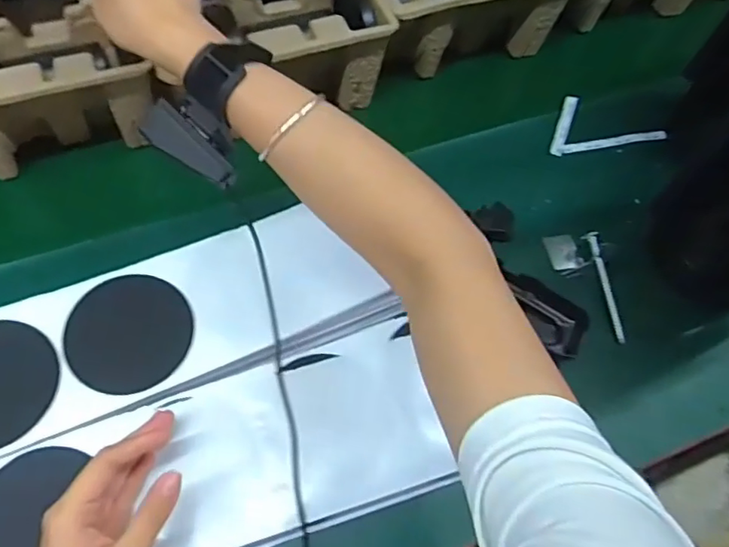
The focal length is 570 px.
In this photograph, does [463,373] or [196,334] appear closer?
[463,373]

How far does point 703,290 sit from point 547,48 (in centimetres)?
37.8

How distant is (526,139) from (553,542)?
0.486 m

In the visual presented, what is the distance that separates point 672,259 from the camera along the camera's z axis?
20.58 inches

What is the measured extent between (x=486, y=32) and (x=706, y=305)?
0.385m

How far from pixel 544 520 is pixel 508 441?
0.034 meters

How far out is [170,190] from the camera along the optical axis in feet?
1.917

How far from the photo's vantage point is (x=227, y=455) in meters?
0.407

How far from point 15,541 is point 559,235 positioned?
0.507 meters

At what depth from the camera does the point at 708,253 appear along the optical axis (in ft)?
1.626

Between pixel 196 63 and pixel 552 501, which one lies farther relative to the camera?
pixel 196 63

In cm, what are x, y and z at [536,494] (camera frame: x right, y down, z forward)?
(6.7, 8.7, 23.1)

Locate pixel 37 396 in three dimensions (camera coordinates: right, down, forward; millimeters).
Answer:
(-234, 88, 395)

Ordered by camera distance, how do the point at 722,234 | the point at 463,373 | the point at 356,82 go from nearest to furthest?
1. the point at 463,373
2. the point at 722,234
3. the point at 356,82

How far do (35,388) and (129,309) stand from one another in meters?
0.085

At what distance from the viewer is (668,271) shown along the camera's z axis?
0.522 metres

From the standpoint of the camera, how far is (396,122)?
0.687 m

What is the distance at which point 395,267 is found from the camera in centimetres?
33.3

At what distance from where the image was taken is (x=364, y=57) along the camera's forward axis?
0.561 m

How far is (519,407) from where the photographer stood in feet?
0.834

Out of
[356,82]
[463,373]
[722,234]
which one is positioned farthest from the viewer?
[356,82]

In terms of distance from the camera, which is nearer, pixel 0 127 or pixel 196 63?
pixel 196 63

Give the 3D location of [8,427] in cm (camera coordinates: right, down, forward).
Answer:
(-24.8, 10.8, 38.4)
